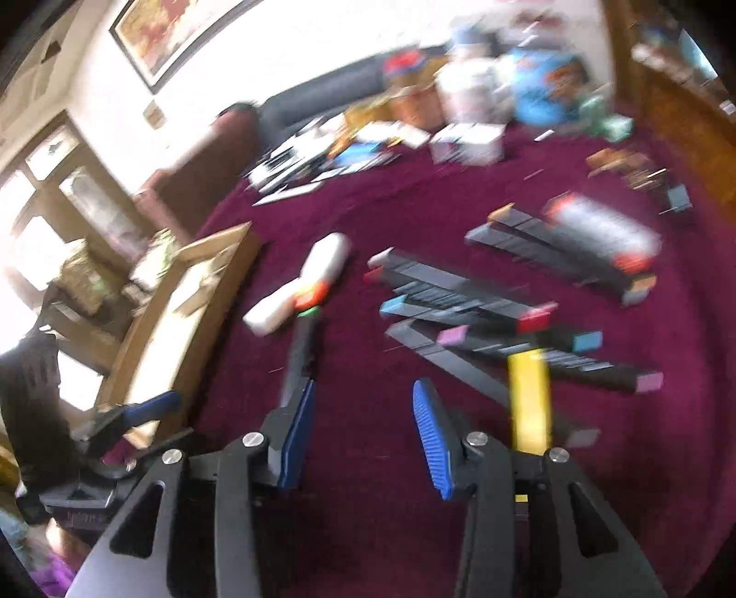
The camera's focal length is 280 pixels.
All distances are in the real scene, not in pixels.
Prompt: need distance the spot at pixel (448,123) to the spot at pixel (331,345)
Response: 400 millimetres

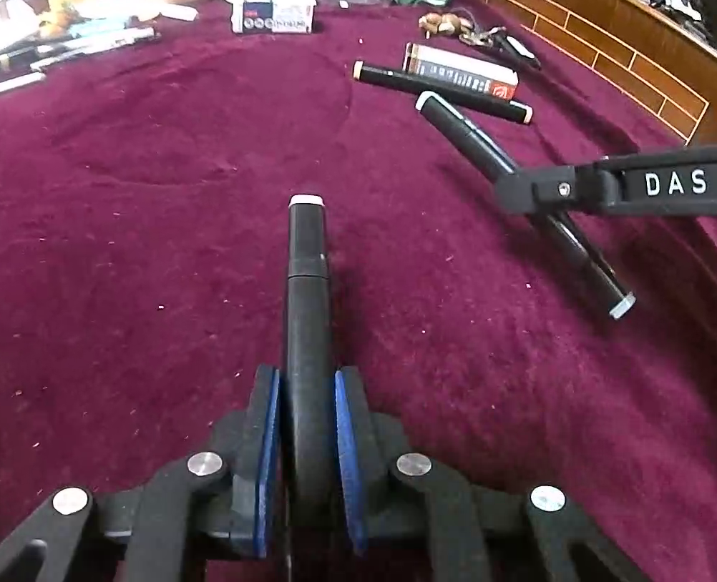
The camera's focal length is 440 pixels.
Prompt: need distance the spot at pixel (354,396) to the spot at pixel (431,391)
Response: 79 millimetres

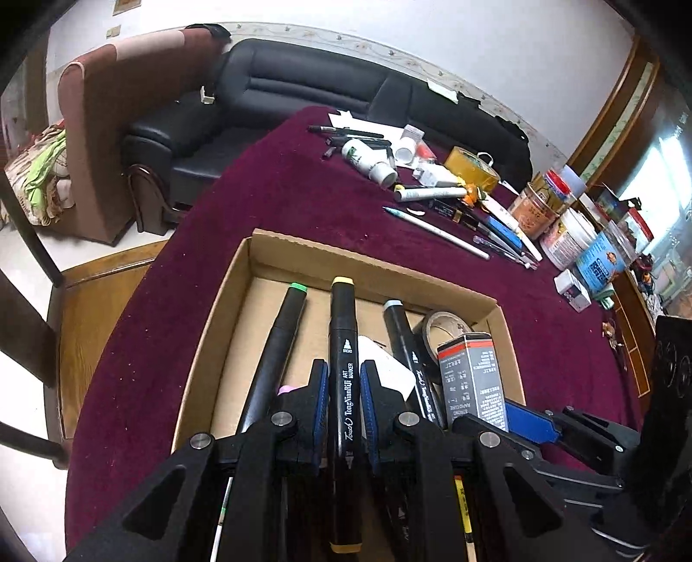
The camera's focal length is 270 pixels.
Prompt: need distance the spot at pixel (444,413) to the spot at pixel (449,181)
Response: 331 millimetres

